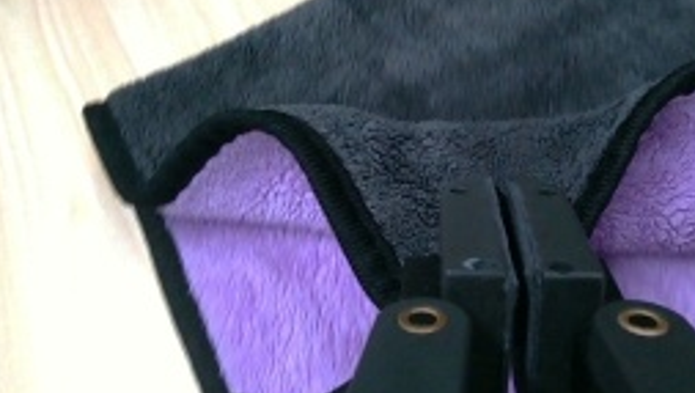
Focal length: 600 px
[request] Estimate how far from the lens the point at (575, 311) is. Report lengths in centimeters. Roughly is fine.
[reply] 7 centimeters
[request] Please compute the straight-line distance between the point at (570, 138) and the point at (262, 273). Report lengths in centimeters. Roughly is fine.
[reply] 9 centimeters
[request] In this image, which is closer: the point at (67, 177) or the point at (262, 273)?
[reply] the point at (262, 273)
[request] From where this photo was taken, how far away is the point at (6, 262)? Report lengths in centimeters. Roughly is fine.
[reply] 21 centimeters
